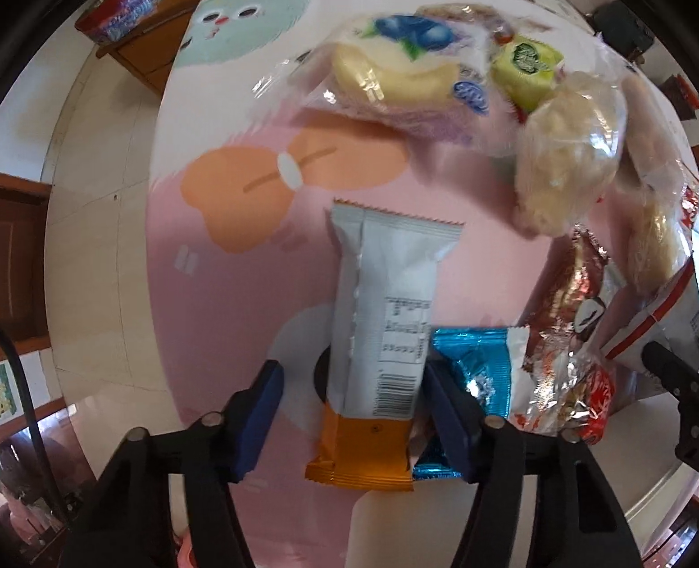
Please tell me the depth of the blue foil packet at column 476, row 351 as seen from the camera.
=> 97 mm
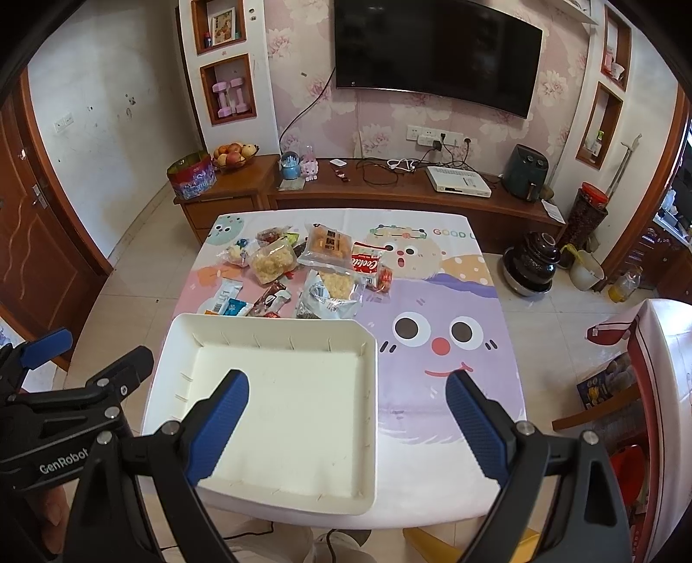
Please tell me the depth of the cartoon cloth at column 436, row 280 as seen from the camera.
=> 483 mm
